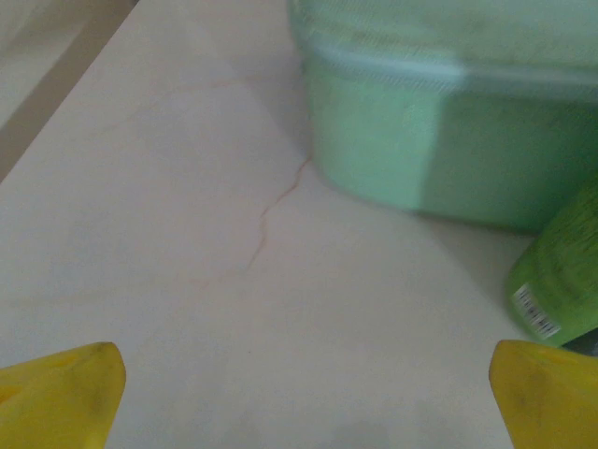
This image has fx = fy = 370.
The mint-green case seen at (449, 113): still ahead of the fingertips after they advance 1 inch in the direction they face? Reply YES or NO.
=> YES
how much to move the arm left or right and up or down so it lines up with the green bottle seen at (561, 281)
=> Right by 3.3 inches and up by 0.1 inches
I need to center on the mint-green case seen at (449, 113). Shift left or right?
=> Right
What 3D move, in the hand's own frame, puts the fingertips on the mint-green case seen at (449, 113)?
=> Right by 1.9 inches, up by 2.0 inches and forward by 2.4 inches
